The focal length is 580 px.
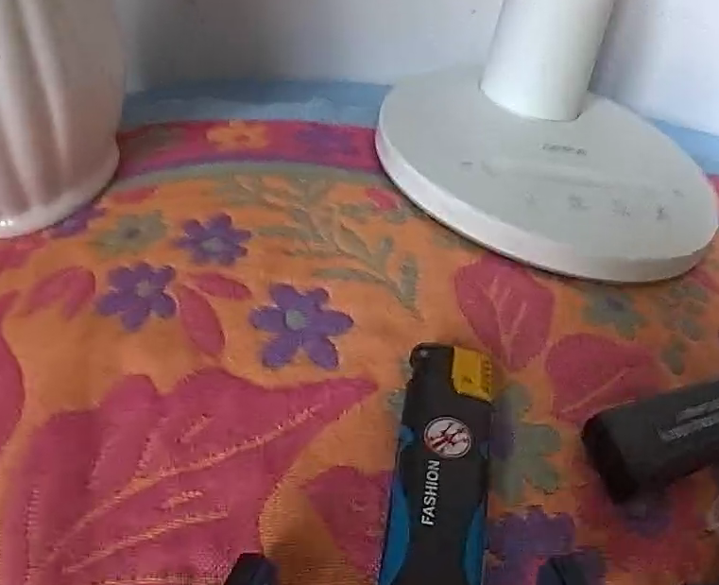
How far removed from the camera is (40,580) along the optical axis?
0.105 m

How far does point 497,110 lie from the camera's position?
0.841 ft

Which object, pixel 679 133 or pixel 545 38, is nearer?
pixel 545 38

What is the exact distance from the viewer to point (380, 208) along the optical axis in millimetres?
213

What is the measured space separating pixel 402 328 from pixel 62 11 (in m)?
0.157

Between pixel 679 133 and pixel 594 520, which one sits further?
pixel 679 133

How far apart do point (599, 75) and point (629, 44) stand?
1.17 inches

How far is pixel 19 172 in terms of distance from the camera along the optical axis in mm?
178

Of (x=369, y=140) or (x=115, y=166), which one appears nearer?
(x=115, y=166)

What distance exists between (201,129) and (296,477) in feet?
0.577

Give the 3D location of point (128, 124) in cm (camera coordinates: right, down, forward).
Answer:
(-11.0, -8.4, 25.6)

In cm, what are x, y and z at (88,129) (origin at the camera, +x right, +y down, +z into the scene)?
(-9.9, -6.4, 19.4)

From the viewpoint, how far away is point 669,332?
0.600 ft

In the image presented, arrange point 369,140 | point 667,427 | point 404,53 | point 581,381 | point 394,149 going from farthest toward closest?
1. point 404,53
2. point 369,140
3. point 394,149
4. point 581,381
5. point 667,427

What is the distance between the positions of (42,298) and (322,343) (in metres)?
0.093

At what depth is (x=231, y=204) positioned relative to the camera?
0.207 meters

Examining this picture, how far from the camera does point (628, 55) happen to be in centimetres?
32.5

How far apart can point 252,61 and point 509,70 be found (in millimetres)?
149

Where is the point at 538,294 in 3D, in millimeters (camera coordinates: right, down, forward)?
(59, -1, 189)

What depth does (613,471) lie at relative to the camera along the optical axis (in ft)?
0.441

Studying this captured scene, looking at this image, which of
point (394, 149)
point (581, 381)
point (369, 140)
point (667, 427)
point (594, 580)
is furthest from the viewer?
point (369, 140)

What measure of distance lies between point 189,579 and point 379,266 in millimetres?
114

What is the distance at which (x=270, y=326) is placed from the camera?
0.548 feet
